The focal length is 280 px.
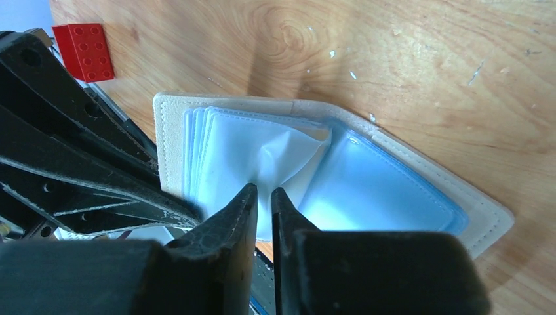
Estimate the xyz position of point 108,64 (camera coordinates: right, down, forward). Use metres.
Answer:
(-0.203, -0.111, 0.340)

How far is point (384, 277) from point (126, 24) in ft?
1.078

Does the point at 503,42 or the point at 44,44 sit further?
the point at 44,44

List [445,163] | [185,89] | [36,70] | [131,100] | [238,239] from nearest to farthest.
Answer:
[238,239] → [445,163] → [36,70] → [185,89] → [131,100]

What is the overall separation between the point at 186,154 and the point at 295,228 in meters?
0.070

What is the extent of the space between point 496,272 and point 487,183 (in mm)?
37

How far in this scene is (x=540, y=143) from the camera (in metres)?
0.087

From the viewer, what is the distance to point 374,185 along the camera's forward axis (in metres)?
0.131

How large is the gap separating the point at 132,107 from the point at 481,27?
13.66 inches

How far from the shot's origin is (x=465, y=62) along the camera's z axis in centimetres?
9.4

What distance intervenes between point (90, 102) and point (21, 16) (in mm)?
556

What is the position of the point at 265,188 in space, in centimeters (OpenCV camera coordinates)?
(-0.5, 1.6, 14.2)

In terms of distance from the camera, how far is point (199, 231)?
86 millimetres

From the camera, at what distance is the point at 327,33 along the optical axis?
0.127 meters

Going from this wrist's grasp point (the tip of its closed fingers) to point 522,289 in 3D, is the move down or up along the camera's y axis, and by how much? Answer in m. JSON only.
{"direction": "down", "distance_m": 0.032}

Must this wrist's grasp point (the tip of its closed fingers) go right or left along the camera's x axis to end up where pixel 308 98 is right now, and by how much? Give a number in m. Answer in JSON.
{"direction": "right", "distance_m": 0.023}

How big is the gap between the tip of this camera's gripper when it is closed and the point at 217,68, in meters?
0.096

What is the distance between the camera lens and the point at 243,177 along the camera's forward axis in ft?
0.460

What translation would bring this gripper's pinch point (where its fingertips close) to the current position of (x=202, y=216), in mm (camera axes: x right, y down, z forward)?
(-34, 16, 6)

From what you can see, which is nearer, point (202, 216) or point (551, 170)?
point (551, 170)

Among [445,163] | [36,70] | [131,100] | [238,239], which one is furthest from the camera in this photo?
[131,100]

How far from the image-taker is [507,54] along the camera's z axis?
8.6 centimetres

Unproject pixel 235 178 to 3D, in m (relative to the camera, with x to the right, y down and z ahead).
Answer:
(-0.020, 0.011, 0.140)

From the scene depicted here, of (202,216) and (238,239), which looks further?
(202,216)

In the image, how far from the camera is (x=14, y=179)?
13.2 cm

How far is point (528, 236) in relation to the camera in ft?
0.318

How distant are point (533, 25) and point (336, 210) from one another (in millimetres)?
105
